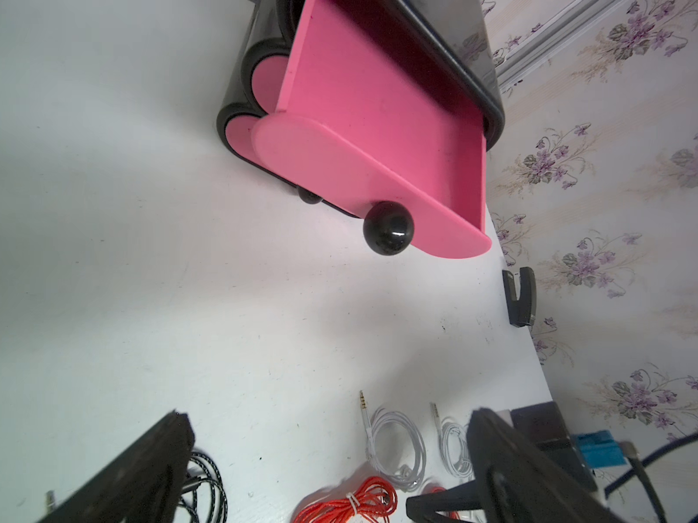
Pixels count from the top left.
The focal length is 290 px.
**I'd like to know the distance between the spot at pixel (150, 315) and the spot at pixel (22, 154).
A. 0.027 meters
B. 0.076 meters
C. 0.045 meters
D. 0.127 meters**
D

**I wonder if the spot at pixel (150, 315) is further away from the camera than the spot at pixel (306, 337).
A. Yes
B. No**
B

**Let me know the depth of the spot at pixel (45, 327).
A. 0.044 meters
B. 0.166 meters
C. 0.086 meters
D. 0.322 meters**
B

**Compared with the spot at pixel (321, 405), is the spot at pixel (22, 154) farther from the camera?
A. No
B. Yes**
A

